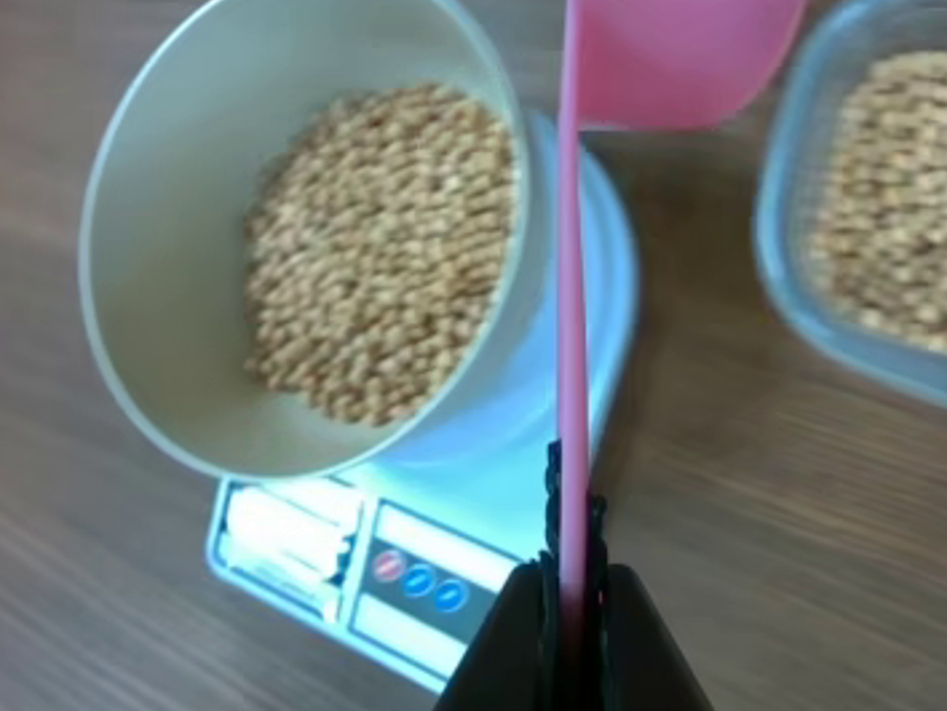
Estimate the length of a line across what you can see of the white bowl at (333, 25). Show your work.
True span ≈ 16.1 cm
Edge pixels: (210, 3), (396, 438)
Span in pixels = √((396 − 210)² + (438 − 3)²) = 473 px
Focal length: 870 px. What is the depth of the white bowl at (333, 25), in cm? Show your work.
Depth = focal length × true span ÷ span in pixels = 870 × 16.1 ÷ 473 = 29.6 cm
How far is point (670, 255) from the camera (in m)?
0.329
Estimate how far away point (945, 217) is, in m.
0.269
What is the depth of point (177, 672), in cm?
37.9
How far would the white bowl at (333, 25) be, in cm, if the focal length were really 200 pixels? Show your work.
Depth = focal length × true span ÷ span in pixels = 200 × 16.1 ÷ 473 = 6.8 cm
